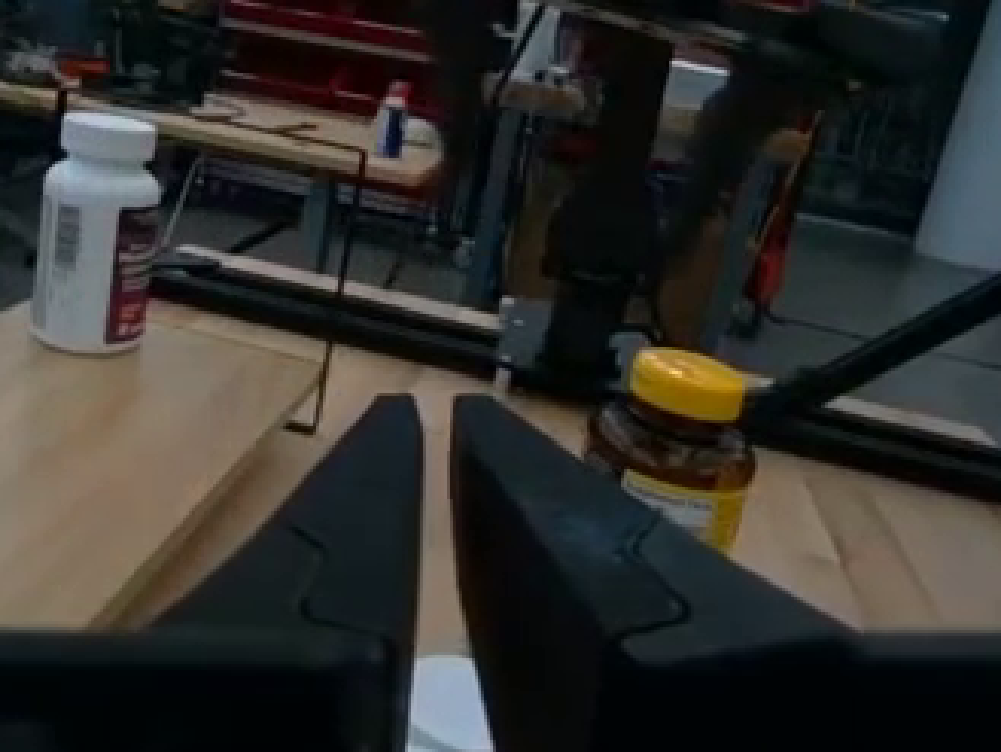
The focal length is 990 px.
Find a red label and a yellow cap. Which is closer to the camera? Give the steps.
Red label: at (141, 220), depth ≈ 54.4 cm
Yellow cap: at (689, 385), depth ≈ 40.7 cm
Compare the depths: 40.7 < 54.4
Answer: yellow cap
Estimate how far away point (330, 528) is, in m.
0.073
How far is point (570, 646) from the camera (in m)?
0.069
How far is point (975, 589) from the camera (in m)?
0.571
